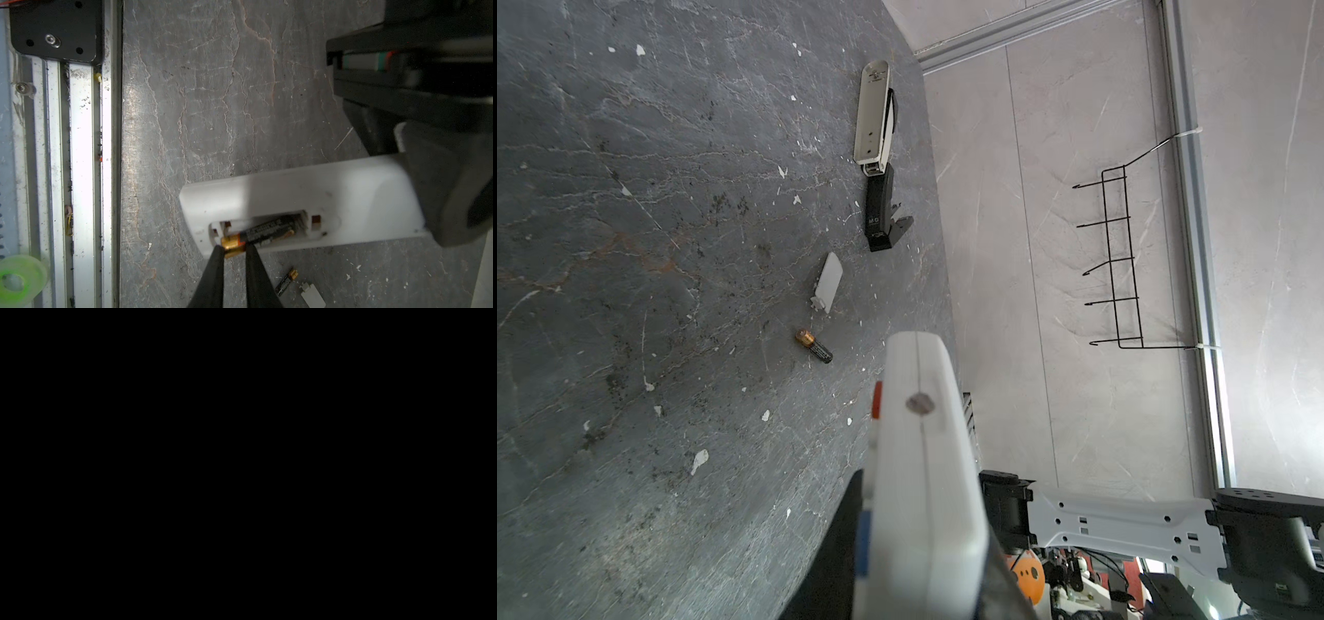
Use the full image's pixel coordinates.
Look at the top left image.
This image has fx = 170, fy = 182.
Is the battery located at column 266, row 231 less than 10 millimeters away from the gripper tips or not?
No.
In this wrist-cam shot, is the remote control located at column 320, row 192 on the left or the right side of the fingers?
From what I can see, right.
